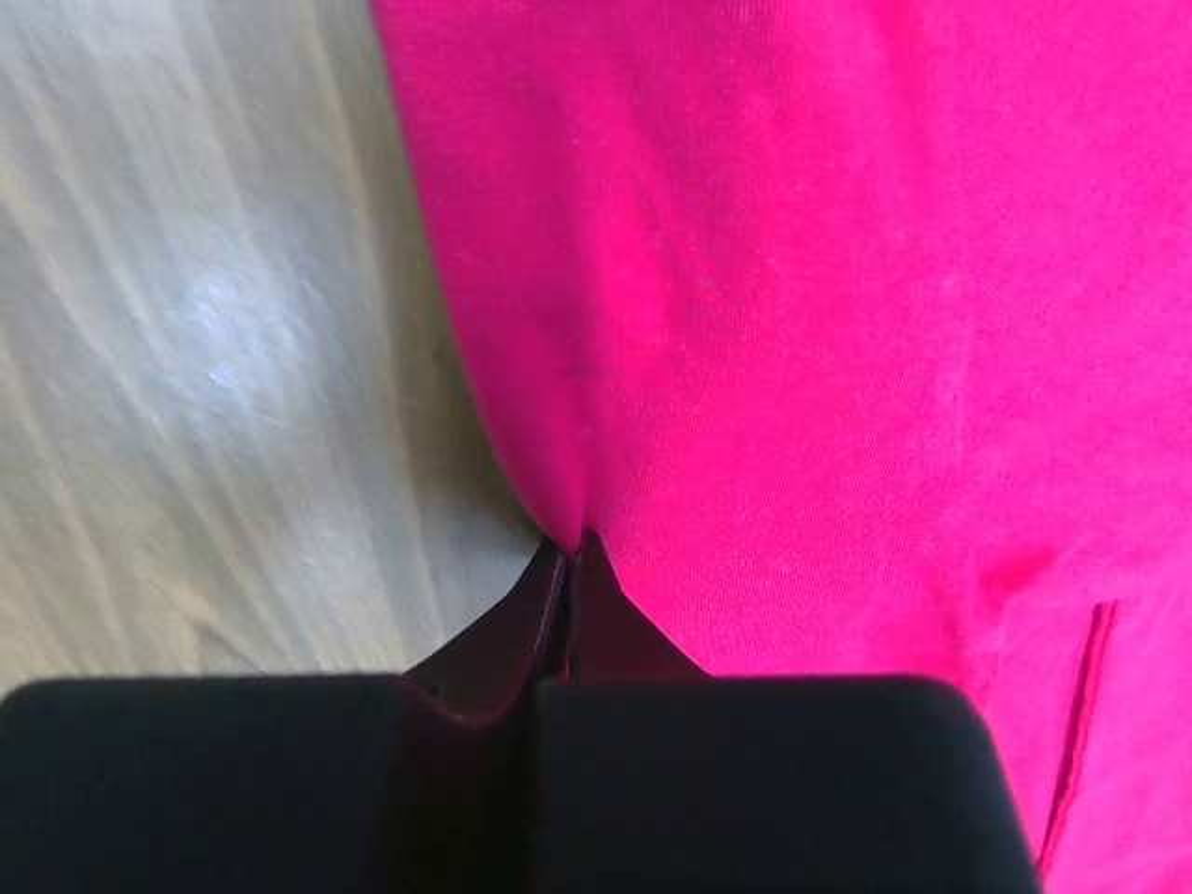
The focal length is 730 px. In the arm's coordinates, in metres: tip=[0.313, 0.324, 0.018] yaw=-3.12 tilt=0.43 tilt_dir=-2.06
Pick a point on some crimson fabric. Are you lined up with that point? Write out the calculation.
Crimson fabric: at (816, 280)
Spot straight below the gripper: (569, 542)
Error right in the image ≈ 0.048 m
Error up in the image ≈ 0.052 m
Image right, in the arm's axes = (cos(yaw), sin(yaw)) = (cos(-3.12), sin(-3.12)) = (-1.000, -0.022)
Image up, in the arm's axes = (-sin(yaw), cos(yaw)) = (0.022, -1.000)
Move = error right · image right + error up · image up = 0.048 · (-1.000, -0.022) + 0.052 · (0.022, -1.000) = (-0.047, -0.053) m
New position = tip + move = (0.313, 0.324) + (-0.047, -0.053) = (0.266, 0.271) m
Length of the move = √((-0.047)² + (-0.053)²) = 0.071 m
Lined up (within 0.02 m)? 0.071 ≥ 0.02, so no
